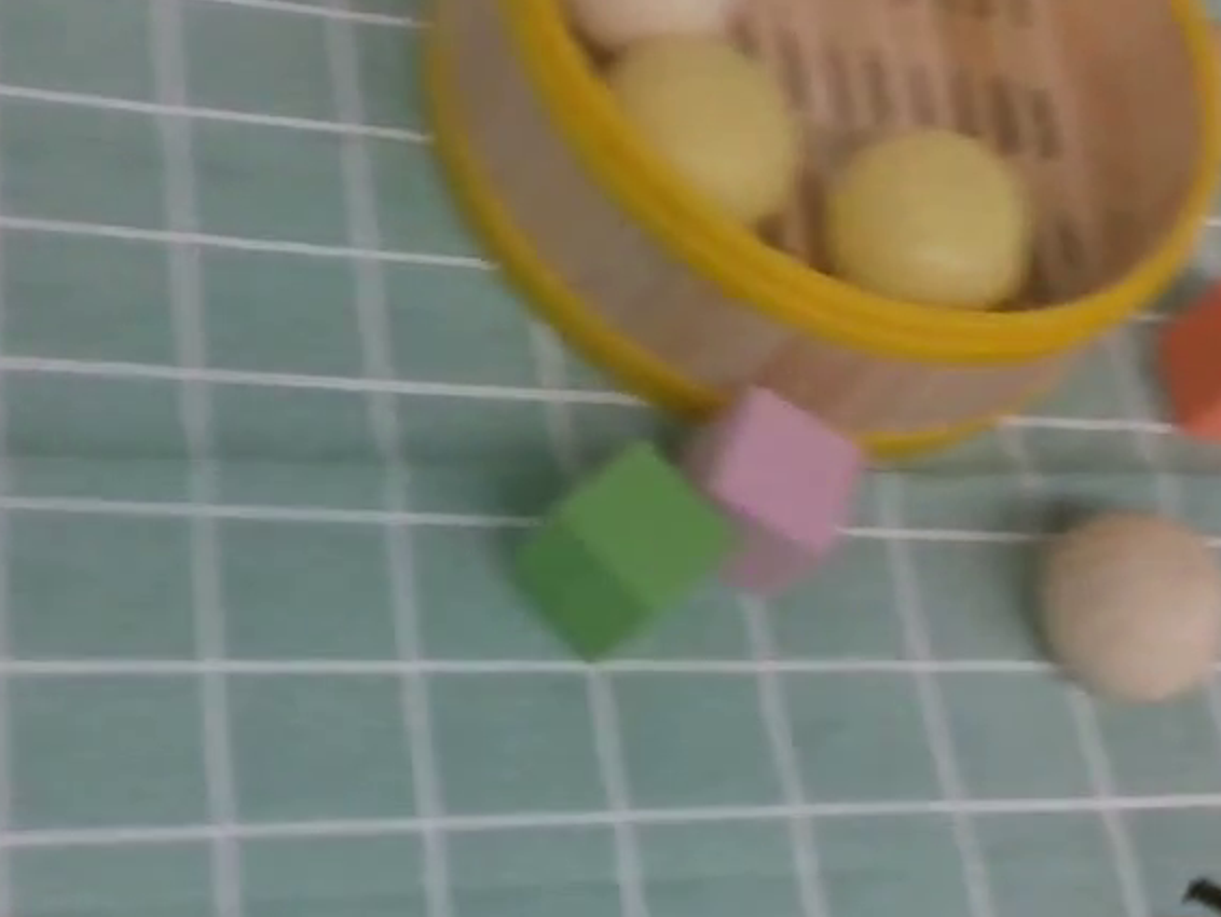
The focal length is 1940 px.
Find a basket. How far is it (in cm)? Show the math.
Pixel: (973, 3)
Edges: (432, 118), (1219, 118)
Size in the image = 1219 − 432 = 787 px
Actual size ≈ 22.3 cm
Distance from the camera = focal length × actual size / size in the image = 1940 × 22.3 / 787 = 55.0 cm
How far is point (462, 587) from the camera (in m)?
0.48
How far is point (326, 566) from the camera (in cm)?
46.5
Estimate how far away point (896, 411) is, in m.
0.52
